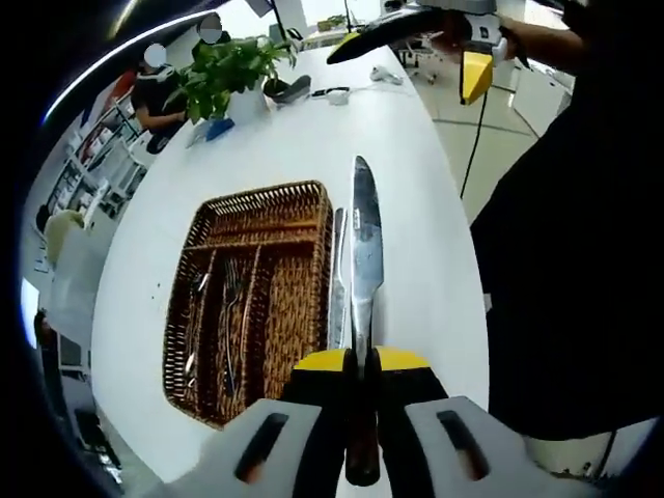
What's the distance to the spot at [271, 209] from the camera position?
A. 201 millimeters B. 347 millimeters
B.
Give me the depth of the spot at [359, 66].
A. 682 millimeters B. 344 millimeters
A.
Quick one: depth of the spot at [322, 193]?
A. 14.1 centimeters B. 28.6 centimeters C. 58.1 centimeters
B.
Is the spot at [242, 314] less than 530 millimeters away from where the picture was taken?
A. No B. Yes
B.
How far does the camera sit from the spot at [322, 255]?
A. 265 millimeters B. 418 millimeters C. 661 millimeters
A.
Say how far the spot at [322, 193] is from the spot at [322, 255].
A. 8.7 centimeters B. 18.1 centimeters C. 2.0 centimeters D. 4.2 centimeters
A.
